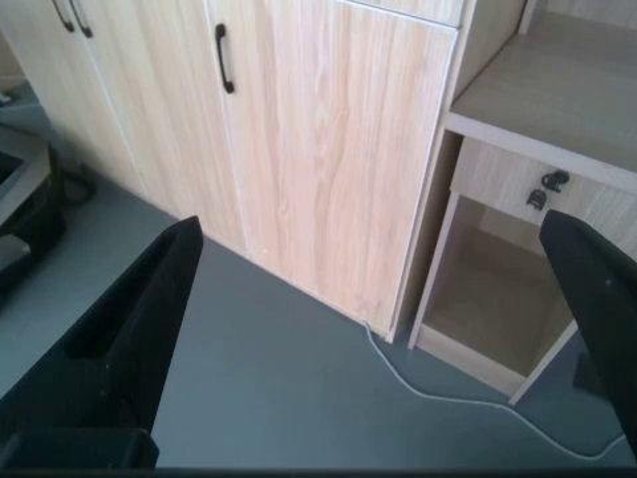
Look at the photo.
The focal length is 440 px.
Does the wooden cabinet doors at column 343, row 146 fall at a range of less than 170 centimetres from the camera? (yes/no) Yes.
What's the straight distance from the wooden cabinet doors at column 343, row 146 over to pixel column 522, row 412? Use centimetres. Somewhere around 76 centimetres.
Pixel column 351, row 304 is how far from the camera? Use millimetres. It's about 1082 millimetres away.
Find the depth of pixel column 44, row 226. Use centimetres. Roughly 127 centimetres.
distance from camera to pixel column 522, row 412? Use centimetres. Roughly 102 centimetres.
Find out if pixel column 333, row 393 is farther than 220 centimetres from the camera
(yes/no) No.
